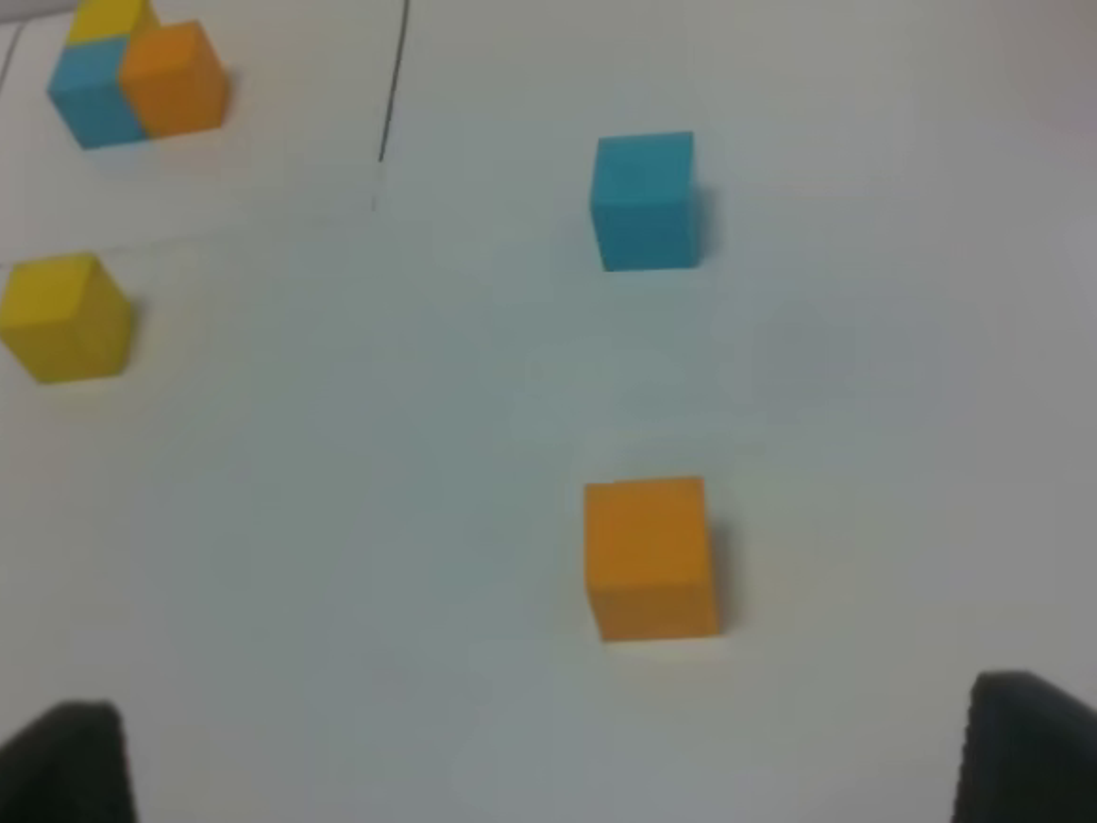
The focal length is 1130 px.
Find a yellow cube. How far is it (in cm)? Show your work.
Pixel: (63, 319)
Edges: (54, 259), (70, 381)
Apparent size = √((70 − 54)² + (381 − 259)²) = 123 px
True size ≈ 5.4 cm
Depth = focal length × true size / apparent size = 1130 × 5.4 / 123 = 49.6 cm
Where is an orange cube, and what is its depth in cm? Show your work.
Pixel: (650, 584)
Edges: (643, 482), (655, 638)
Apparent size = √((655 − 643)² + (638 − 482)²) = 156 px
True size ≈ 5.2 cm
Depth = focal length × true size / apparent size = 1130 × 5.2 / 156 = 37.7 cm
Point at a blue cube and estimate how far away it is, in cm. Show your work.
Pixel: (646, 206)
Edges: (642, 136), (649, 268)
Apparent size = √((649 − 642)² + (268 − 136)²) = 132 px
True size ≈ 5.4 cm
Depth = focal length × true size / apparent size = 1130 × 5.4 / 132 = 46.2 cm
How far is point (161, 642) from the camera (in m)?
0.420
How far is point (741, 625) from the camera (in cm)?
37.7
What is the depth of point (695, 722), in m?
0.360
